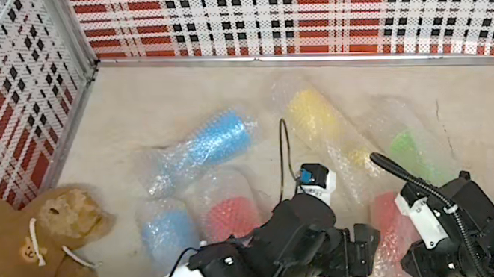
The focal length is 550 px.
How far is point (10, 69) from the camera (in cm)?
98.8
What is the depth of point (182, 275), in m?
0.552
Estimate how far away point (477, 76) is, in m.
1.236
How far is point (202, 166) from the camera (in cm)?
100.7
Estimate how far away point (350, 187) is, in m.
0.967
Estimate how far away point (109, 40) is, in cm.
124.0
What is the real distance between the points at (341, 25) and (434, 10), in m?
0.208
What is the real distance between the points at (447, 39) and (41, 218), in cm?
90.2
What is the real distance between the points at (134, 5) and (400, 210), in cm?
73.8
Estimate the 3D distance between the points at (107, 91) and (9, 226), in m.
0.399
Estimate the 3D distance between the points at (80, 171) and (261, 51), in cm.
47.2
